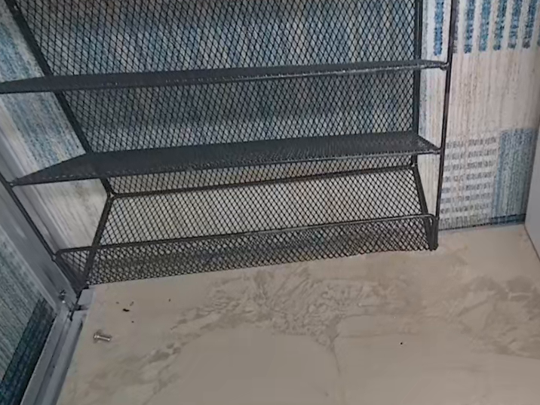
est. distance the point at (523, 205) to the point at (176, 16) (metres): 0.415
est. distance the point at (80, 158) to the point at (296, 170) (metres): 0.196
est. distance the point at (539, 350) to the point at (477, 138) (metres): 0.226
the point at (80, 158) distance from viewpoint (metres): 0.515
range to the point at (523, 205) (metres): 0.569
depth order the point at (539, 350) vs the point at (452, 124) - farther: point at (452, 124)
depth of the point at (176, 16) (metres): 0.490
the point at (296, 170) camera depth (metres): 0.555
